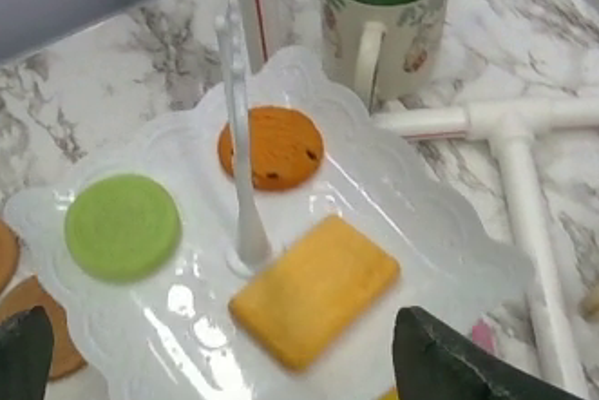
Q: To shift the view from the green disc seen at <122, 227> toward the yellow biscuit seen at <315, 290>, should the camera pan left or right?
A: right
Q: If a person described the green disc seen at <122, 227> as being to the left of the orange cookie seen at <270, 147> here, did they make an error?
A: no
